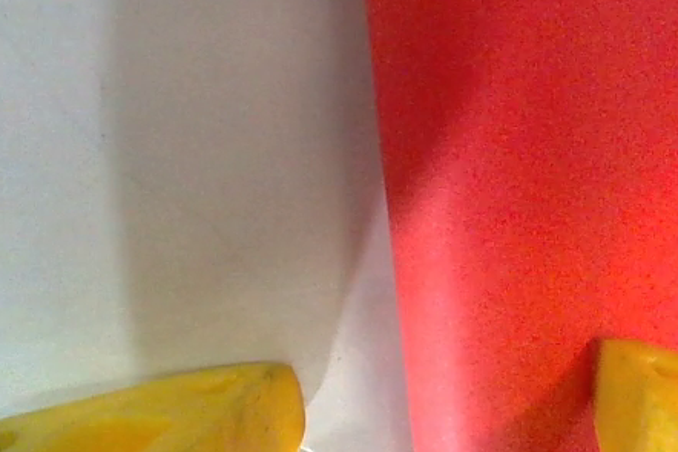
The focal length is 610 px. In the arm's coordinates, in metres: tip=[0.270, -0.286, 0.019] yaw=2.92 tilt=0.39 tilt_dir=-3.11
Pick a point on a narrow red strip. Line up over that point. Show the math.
Narrow red strip: pixel (605, 89)
Going straight down, the gripper lands at: (431, 372)
Offset right in the image ≈ 0.026 m
Offset up in the image ≈ 0.043 m
Image right, in the arm's axes = (cos(yaw), sin(yaw)) = (cos(2.92), sin(2.92)) = (-0.976, 0.220)
Image up, in the arm's axes = (-sin(yaw), cos(yaw)) = (-0.220, -0.976)
Move = offset right · image right + offset up · image up = 0.026 · (-0.976, 0.220) + 0.043 · (-0.220, -0.976) = (-0.035, -0.036) m
New position = tip + move = (0.270, -0.286) + (-0.035, -0.036) = (0.235, -0.322) m
Length of the move = √((-0.035)² + (-0.036)²) = 0.050 m
Lined up already (within 0.02 m)? 0.050 ≥ 0.02, so no
